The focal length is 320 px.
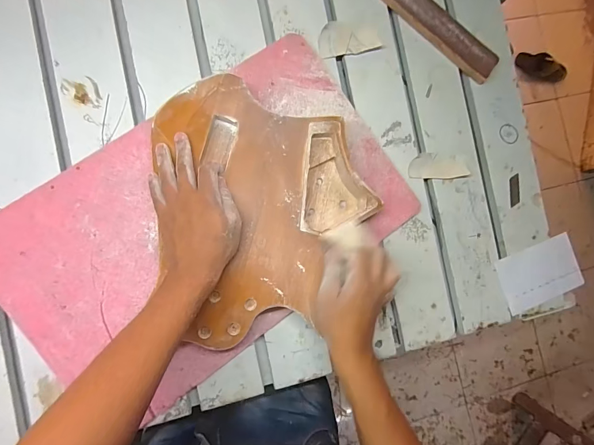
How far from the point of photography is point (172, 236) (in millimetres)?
381

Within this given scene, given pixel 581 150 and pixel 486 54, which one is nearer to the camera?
pixel 486 54

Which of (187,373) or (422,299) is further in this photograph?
(422,299)

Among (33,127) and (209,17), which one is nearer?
(33,127)

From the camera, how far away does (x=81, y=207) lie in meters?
0.43

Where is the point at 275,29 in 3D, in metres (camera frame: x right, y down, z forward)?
(-0.033, -0.294, 0.493)

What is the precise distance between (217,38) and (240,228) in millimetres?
297

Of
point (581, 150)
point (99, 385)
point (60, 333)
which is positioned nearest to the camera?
point (99, 385)

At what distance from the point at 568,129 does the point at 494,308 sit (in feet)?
4.62

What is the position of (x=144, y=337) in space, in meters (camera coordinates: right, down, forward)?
(-0.136, 0.103, 0.290)

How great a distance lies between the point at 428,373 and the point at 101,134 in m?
1.42

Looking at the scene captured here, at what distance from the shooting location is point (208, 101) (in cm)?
42.0

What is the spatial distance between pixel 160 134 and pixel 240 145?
0.331 feet

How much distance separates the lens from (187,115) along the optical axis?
1.364ft

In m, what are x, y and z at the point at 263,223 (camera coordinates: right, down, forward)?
(-0.043, 0.001, 0.426)

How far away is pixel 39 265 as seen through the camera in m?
0.42

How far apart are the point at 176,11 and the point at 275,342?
0.51 metres

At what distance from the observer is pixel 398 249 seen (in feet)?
1.68

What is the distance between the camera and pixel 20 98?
17.08 inches

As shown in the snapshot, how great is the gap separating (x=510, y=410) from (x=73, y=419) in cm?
168.6

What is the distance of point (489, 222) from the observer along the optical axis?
0.53 metres

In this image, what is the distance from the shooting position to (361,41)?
51.0cm

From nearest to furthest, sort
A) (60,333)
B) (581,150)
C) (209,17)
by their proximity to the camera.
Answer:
(60,333) → (209,17) → (581,150)
